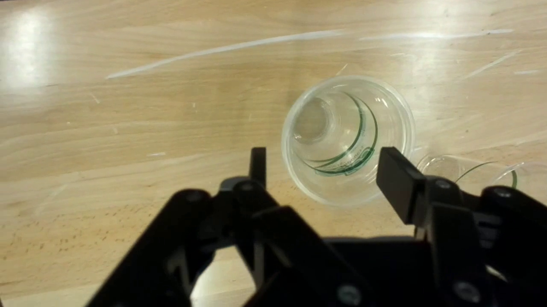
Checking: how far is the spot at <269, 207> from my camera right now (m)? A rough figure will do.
~0.11 m

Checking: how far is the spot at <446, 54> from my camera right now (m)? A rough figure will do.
~0.34 m

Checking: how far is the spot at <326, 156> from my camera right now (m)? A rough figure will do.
~0.34 m

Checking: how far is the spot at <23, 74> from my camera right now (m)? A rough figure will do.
~0.29 m

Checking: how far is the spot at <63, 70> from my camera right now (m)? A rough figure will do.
~0.29 m

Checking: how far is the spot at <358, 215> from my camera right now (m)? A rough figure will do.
~0.37 m

